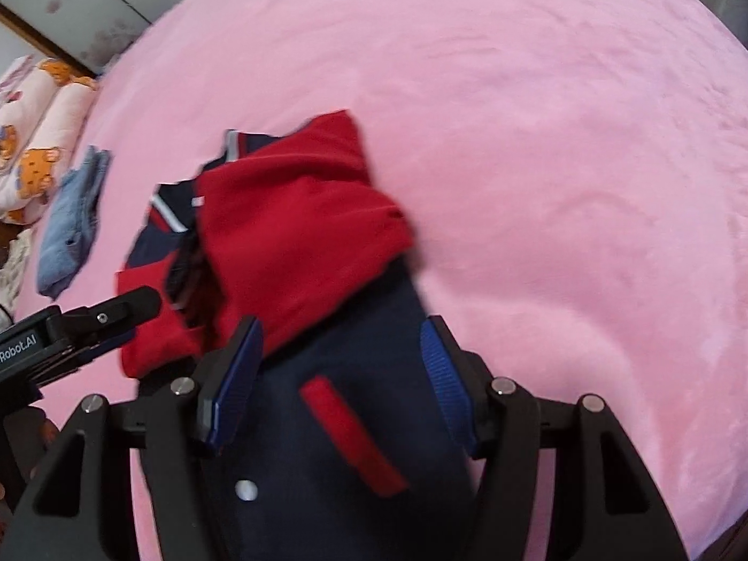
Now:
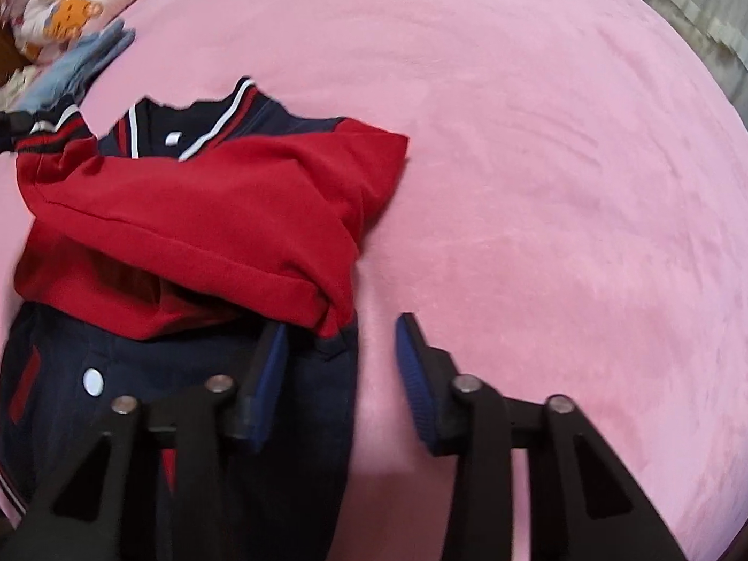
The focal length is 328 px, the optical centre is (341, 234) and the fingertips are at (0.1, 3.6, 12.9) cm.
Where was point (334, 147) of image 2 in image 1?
[308, 142]
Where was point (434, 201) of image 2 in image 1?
[397, 136]
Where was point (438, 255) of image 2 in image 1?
[417, 165]
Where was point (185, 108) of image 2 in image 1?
[198, 175]
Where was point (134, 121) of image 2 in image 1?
[164, 206]
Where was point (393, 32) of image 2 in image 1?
[315, 41]
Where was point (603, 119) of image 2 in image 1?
[489, 16]
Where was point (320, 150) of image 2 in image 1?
[302, 150]
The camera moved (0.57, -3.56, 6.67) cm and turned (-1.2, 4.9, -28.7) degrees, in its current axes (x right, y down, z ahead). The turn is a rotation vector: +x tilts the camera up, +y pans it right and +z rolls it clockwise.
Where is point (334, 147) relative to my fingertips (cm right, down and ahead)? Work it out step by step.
In image 1: (308, 142)
Lens distortion: too large to triangulate
Estimated depth ≈ 15.3 cm
Right of the camera = (x - centre x) * depth / focal length = (334 - 341) * 15.3 / 328 = -0.3 cm
Down from the camera = (y - centre y) * depth / focal length = (147 - 234) * 15.3 / 328 = -4.1 cm
From the fingertips = (right, down, depth) - fingertips = (-0.3, -4.1, 15.3) - (0.1, 3.6, 12.9) = (-0.4, -7.7, 2.4) cm
Would the fingertips close on that exact spot? no
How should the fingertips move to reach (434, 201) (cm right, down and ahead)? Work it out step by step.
In image 1: (397, 136)
Lens distortion: too large to triangulate
Estimated depth ≈ 16.4 cm
Right of the camera ≈ 4.8 cm
Down from the camera ≈ -1.7 cm
From the fingertips = (right, down, depth) - fingertips = (4.8, -1.7, 16.4) - (0.1, 3.6, 12.9) = (4.7, -5.3, 3.5) cm
Would the fingertips close on that exact spot? no
